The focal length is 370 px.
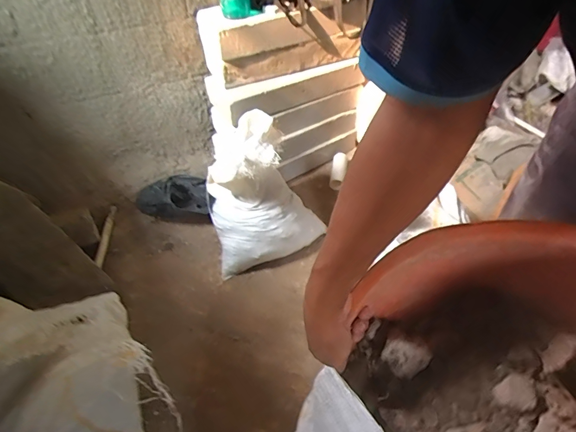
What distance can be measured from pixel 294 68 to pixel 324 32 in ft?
0.465

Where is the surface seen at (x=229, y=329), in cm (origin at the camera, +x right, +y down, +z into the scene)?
(-16.3, 31.6, 103.0)

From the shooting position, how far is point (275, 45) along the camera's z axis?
114.6cm

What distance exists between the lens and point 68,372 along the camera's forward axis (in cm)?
55.3

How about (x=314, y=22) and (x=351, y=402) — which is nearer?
(x=351, y=402)

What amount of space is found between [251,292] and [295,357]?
24.3 cm

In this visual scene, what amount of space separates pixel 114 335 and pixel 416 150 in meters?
0.494

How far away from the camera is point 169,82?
1.225 m

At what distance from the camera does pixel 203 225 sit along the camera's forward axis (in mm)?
1299

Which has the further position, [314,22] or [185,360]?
[314,22]

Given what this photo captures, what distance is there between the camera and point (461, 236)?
15.33 inches

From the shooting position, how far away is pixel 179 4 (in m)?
1.059

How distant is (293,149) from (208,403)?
88.0cm

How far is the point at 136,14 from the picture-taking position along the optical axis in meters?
1.030

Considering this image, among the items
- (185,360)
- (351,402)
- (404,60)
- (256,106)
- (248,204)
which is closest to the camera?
(404,60)

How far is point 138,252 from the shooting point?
47.18 inches

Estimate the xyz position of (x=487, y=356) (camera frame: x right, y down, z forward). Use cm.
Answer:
(24.4, 17.3, 45.3)

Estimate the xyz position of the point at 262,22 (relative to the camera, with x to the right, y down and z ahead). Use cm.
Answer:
(-7.5, -56.7, 108.5)

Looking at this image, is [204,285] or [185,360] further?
[204,285]

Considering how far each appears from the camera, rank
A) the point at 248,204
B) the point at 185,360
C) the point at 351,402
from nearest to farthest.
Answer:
the point at 351,402
the point at 185,360
the point at 248,204

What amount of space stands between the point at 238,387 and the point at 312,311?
62.1cm

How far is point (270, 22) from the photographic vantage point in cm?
109.6

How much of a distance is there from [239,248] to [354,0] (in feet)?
2.748
